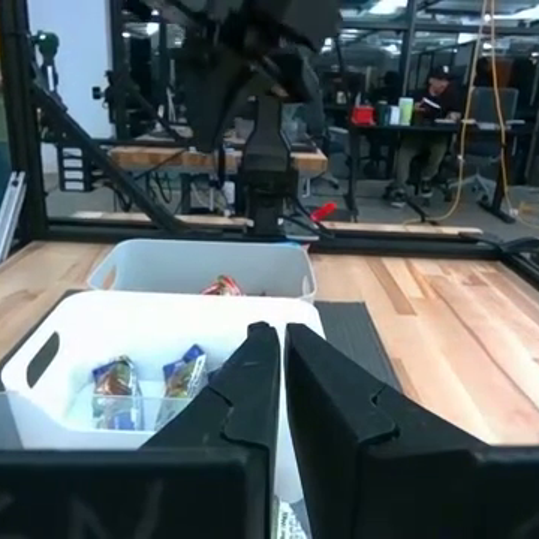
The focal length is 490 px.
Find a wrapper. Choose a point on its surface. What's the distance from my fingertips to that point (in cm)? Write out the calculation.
Where the fingertips would meet: pixel (294, 352), depth ≈ 10.9 cm
Wrapper: pixel (119, 406), depth ≈ 34.1 cm
Forward = object depth - fingertip depth = 34.1 - 10.9 = 23.2 cm
Right of the fingertips ≈ -10.0 cm
Down from the fingertips ≈ 7.7 cm
Distance = √(forward² + right² + down²) = √(23.2² + (-10.0)² + 7.7²) = 26.4 cm
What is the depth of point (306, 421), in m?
0.085
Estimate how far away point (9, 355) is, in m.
0.447
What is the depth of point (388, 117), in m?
3.876
